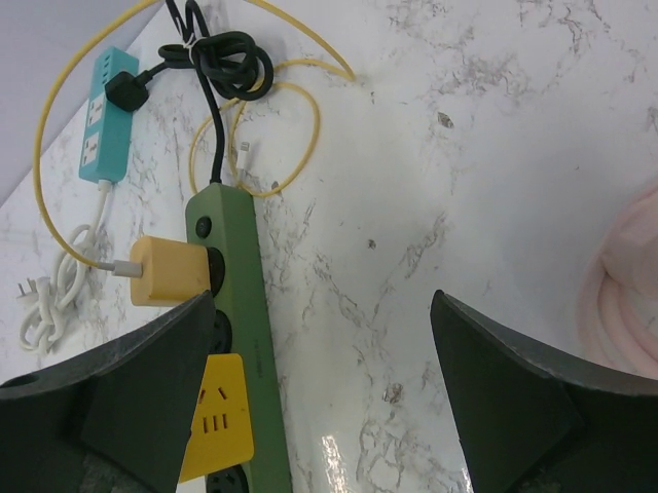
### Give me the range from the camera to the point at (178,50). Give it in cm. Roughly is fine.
38 centimetres

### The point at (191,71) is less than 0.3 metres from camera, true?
no

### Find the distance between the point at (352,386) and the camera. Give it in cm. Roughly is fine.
23 centimetres

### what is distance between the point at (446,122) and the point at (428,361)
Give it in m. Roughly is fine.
0.13 metres

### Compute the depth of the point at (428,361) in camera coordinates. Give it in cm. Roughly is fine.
20 centimetres

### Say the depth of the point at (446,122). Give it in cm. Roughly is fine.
22 centimetres

